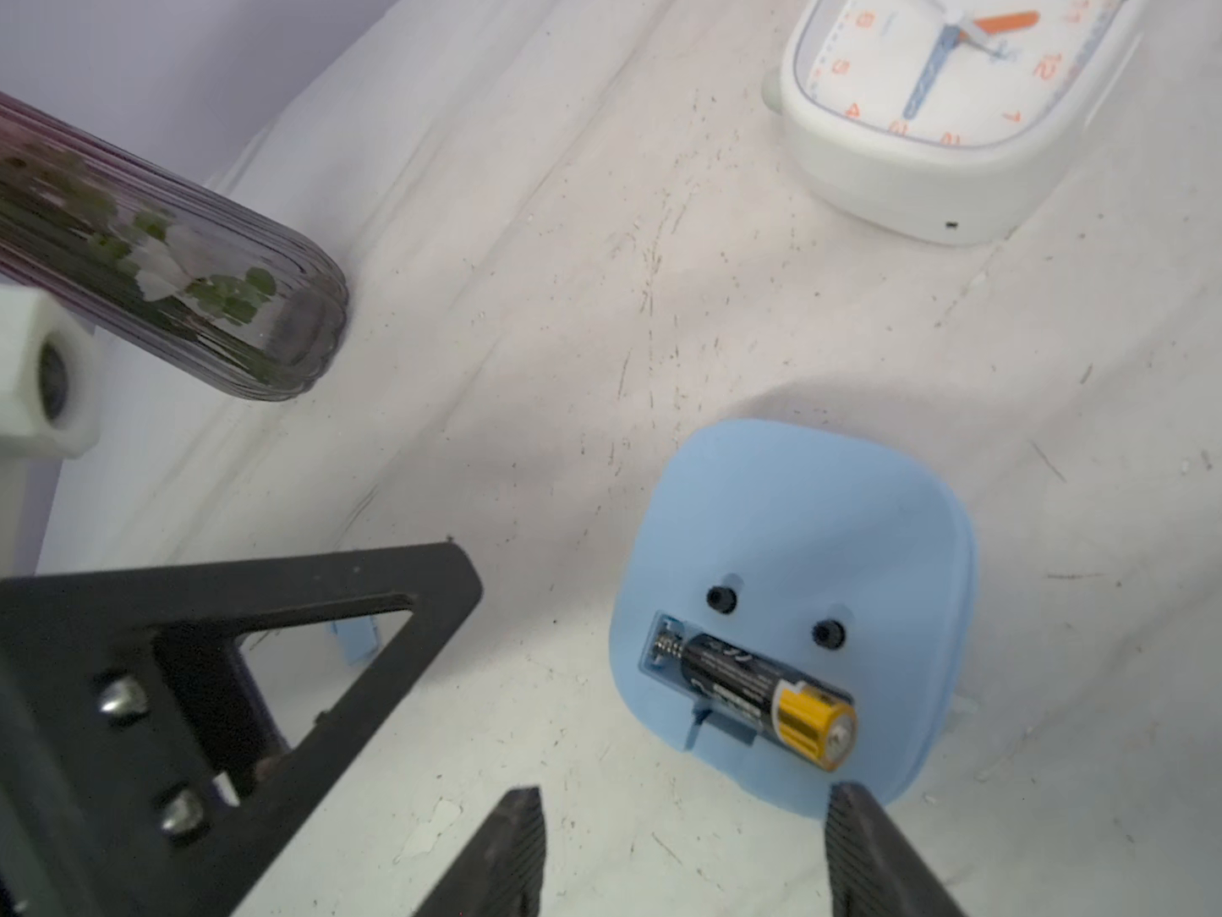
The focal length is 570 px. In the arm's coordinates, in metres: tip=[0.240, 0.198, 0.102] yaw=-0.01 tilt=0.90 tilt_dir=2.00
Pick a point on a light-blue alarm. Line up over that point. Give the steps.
Light-blue alarm: at (800, 523)
Going straight down, the gripper lands at: (782, 780)
Offset right in the image ≈ 0.008 m
Offset up in the image ≈ 0.058 m
Image right, in the arm's axes = (cos(yaw), sin(yaw)) = (cos(-0.01), sin(-0.01)) = (1.000, -0.010)
Image up, in the arm's axes = (-sin(yaw), cos(yaw)) = (0.010, 1.000)
Move = offset right * image right + offset up * image up = 0.008 * (1.000, -0.010) + 0.058 * (0.010, 1.000) = (0.009, 0.058) m
Goal = tip + move = (0.240, 0.198) + (0.009, 0.058) = (0.249, 0.256) m
Distance to move = sqrt(0.009^2 + 0.058^2) = 0.059 m
Lined up already (within 0.02 m)? 0.059 >= 0.02, so no
